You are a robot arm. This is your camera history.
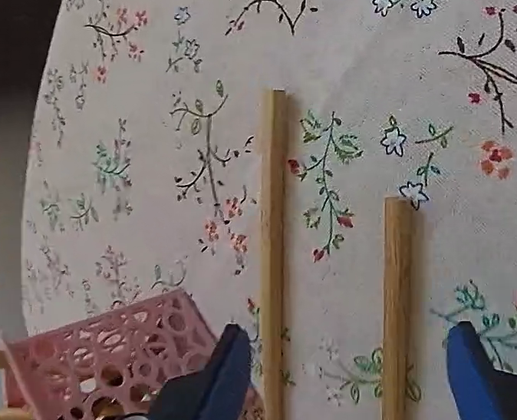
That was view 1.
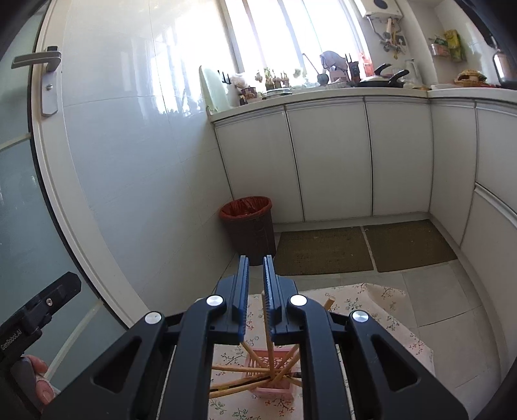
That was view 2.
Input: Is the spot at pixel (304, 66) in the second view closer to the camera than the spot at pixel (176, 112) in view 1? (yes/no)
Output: no
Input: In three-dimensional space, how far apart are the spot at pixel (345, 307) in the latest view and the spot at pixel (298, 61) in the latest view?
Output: approx. 65.8 in
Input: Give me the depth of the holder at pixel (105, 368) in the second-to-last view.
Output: approx. 7.5 in
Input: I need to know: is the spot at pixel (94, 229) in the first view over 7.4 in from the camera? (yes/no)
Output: yes
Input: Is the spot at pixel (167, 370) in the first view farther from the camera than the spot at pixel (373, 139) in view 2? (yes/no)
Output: no
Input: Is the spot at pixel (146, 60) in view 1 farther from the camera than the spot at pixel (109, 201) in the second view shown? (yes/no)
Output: no
